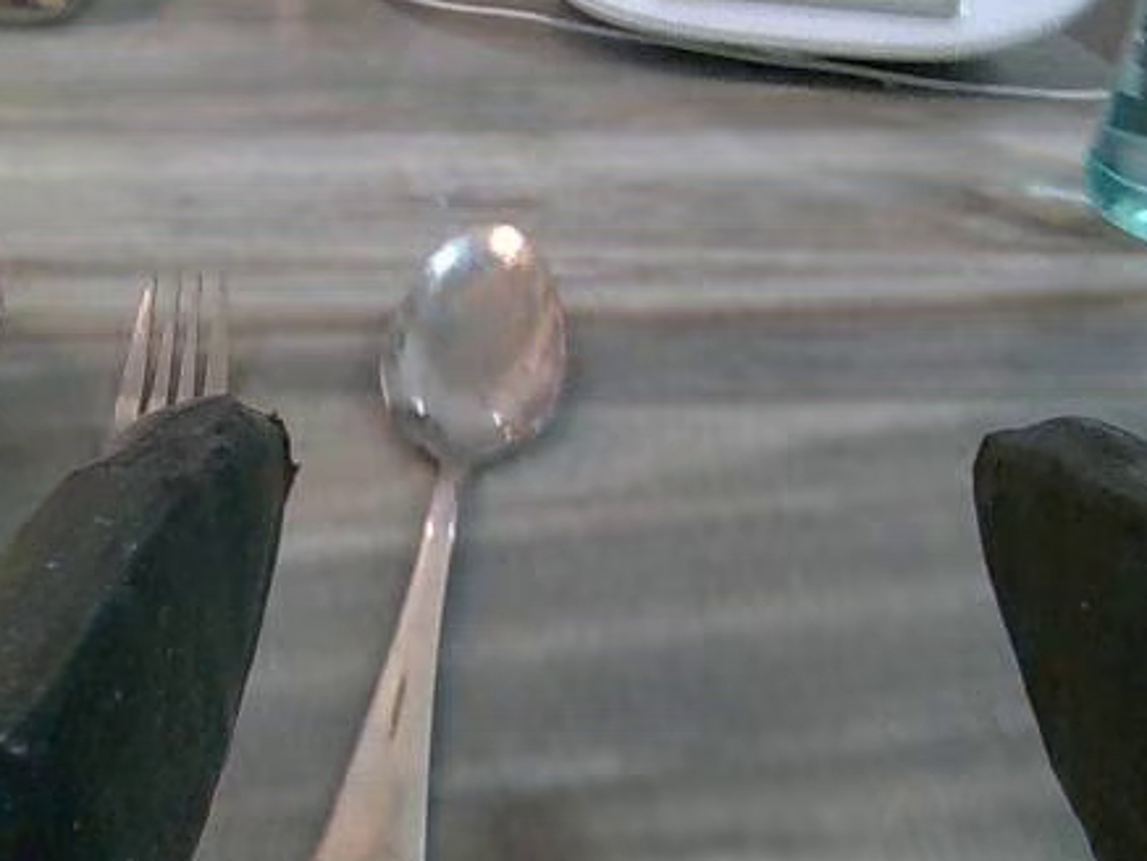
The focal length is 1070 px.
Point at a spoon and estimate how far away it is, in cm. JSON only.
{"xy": [473, 350], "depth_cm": 23.5}
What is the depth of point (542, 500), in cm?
22.2
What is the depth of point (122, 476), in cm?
7.8
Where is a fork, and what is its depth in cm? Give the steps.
Location: (177, 358)
Endpoints: (127, 355), (229, 355)
Size in the image = 229 − 127 = 102 px
Real size ≈ 2.4 cm
Distance = focal length × real size / size in the image = 1070 × 2.4 / 102 = 25.2 cm
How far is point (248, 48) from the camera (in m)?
0.462
